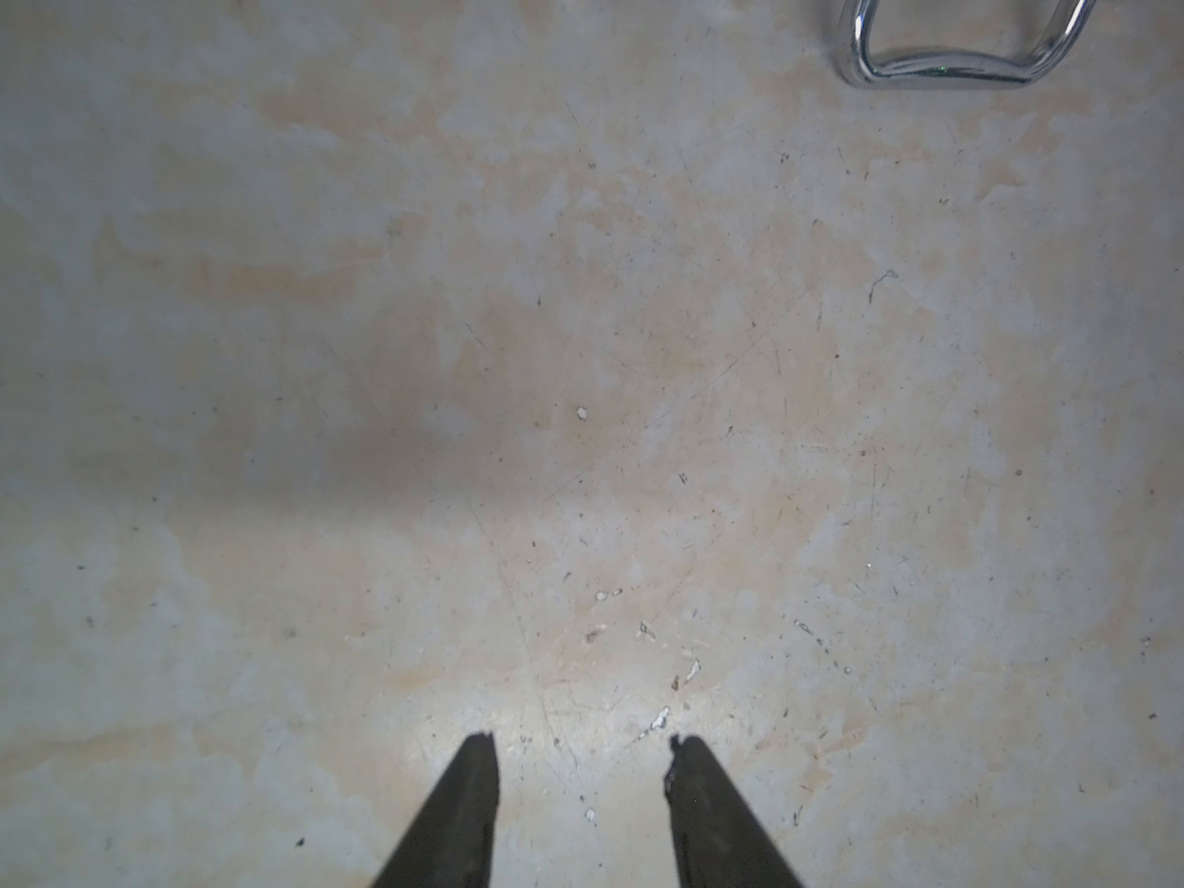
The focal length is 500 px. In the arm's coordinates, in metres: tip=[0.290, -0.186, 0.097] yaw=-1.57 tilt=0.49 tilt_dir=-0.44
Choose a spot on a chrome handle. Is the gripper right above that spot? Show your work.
Chrome handle: at (920, 69)
Going straight down, the gripper lands at: (507, 598)
Gap right in the picture ≈ 0.155 m
Gap up in the picture ≈ 0.184 m
Picture right, in the arm's axes = (cos(yaw), sin(yaw)) = (cos(-1.57), sin(-1.57)) = (0.001, -1.000)
Picture up, in the arm's axes = (-sin(yaw), cos(yaw)) = (1.000, 0.001)
Move = gap right × picture right + gap up × picture up = 0.155 × (0.001, -1.000) + 0.184 × (1.000, 0.001) = (0.184, -0.155) m
New position = tip + move = (0.290, -0.186) + (0.184, -0.155) = (0.474, -0.341) m
Length of the move = √(0.184² + (-0.155)²) = 0.241 m
Lined up (within 0.02 m)? 0.241 ≥ 0.02, so no
